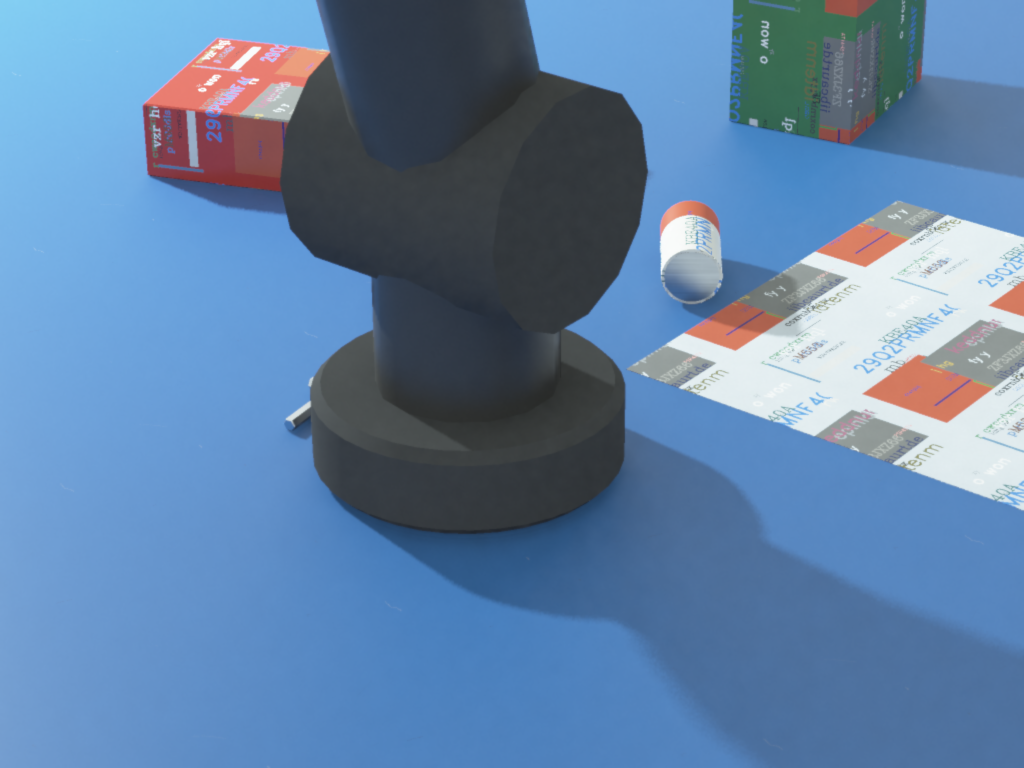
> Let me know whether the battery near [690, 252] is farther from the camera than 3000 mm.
Nope.
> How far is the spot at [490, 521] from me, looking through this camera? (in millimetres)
About 1009 mm.
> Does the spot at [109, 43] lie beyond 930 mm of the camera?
Yep.
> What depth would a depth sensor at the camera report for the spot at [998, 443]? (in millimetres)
About 1072 mm.
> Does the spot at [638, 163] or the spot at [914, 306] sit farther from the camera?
The spot at [914, 306].
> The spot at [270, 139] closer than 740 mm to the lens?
Nope.
